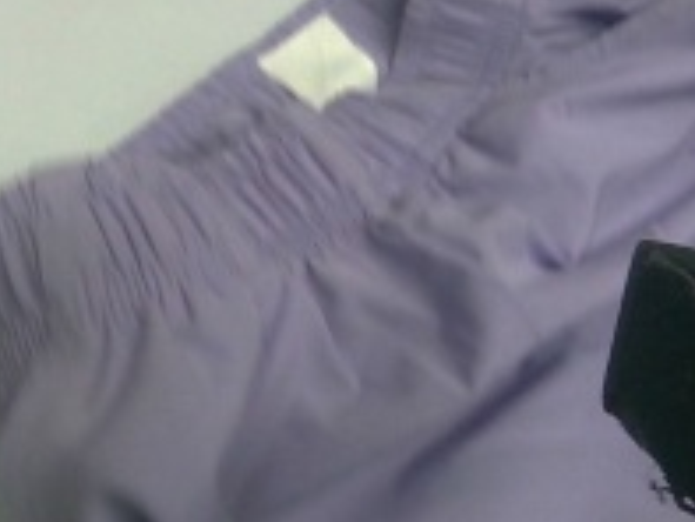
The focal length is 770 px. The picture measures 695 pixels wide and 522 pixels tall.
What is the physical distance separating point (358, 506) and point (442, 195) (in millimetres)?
96

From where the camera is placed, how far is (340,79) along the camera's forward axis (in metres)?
0.256

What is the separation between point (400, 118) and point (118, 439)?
13.5 cm

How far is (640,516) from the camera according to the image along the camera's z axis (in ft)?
0.665

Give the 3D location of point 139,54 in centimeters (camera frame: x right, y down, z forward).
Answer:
(-6.7, -6.7, 23.9)

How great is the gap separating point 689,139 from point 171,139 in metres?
0.163

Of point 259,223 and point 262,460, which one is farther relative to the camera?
point 259,223

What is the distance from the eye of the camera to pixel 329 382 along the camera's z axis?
0.196m

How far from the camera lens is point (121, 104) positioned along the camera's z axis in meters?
0.227

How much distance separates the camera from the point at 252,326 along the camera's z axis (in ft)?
0.646

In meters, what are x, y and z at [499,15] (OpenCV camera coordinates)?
(0.051, -0.085, 0.278)

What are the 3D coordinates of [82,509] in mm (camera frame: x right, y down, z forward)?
(-57, 54, 159)

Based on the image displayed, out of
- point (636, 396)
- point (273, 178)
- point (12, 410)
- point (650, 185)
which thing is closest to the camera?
point (636, 396)

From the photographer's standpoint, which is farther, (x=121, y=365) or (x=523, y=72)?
(x=523, y=72)

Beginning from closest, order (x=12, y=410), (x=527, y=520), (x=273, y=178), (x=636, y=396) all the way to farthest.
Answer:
1. (x=636, y=396)
2. (x=12, y=410)
3. (x=527, y=520)
4. (x=273, y=178)

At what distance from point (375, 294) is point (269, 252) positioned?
31mm

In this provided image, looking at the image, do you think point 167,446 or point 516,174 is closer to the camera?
point 167,446

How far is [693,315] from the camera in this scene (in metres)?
0.086

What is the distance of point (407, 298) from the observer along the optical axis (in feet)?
0.702

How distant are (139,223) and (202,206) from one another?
19 millimetres

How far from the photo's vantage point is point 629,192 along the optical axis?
25.1cm

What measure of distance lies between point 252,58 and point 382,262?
0.085 metres

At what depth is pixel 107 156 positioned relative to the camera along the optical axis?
0.691 ft
